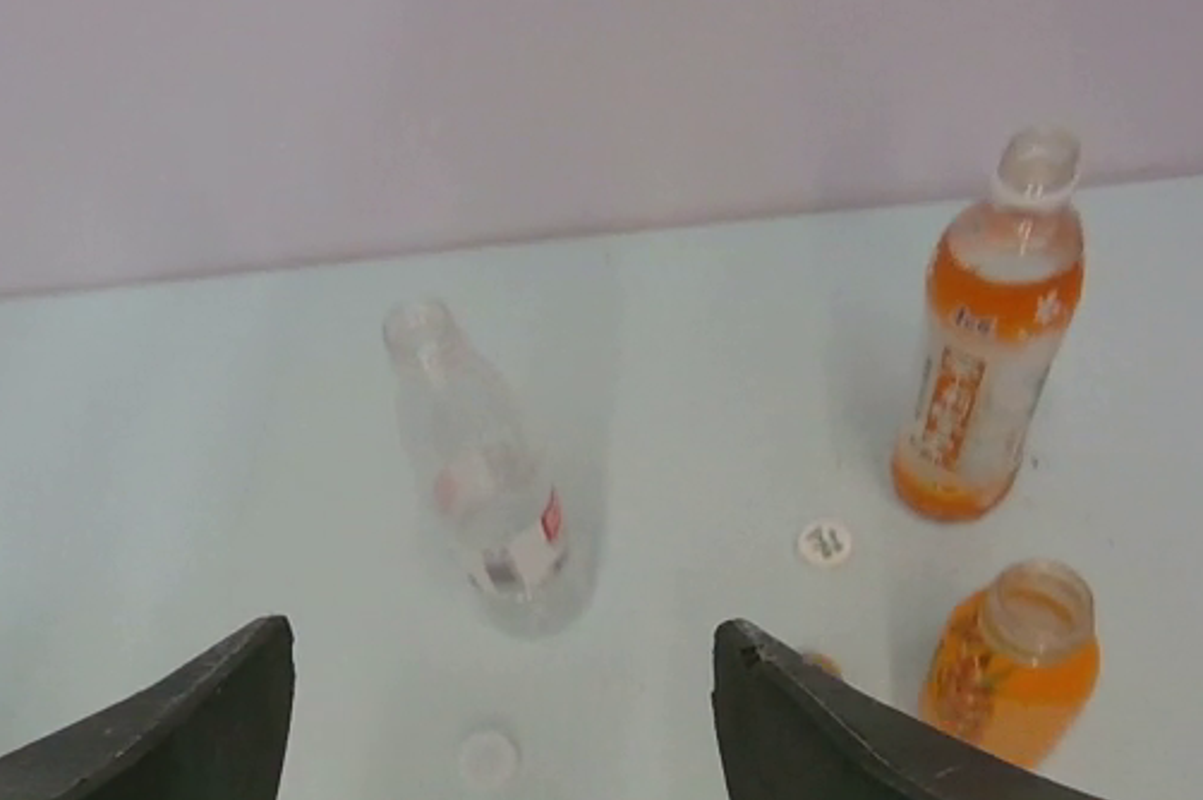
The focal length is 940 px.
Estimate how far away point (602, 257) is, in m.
0.699
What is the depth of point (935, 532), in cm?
51.4
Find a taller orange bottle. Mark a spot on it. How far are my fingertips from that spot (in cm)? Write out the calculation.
Where the fingertips would meet: pixel (499, 641), depth: about 14.9 cm
Taller orange bottle: pixel (1005, 276), depth: about 37.9 cm
Forward = object depth - fingertip depth = 37.9 - 14.9 = 23.0 cm
Right of the fingertips: about 20.5 cm
Down from the fingertips: about -12.2 cm
Total distance = sqrt(forward^2 + right^2 + down^2) = sqrt(23.0^2 + 20.5^2 + (-12.2)^2) = 33.1 cm
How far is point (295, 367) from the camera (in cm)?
70.5
